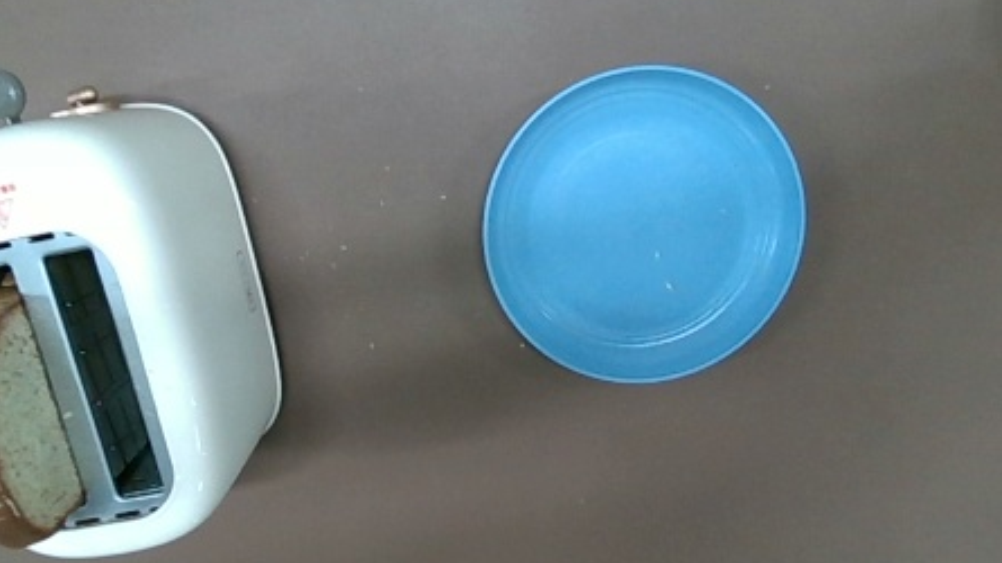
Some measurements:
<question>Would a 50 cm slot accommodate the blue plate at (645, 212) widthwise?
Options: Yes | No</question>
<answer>Yes</answer>
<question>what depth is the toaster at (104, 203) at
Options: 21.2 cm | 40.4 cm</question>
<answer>40.4 cm</answer>
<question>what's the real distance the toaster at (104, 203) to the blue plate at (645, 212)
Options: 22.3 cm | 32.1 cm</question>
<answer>32.1 cm</answer>
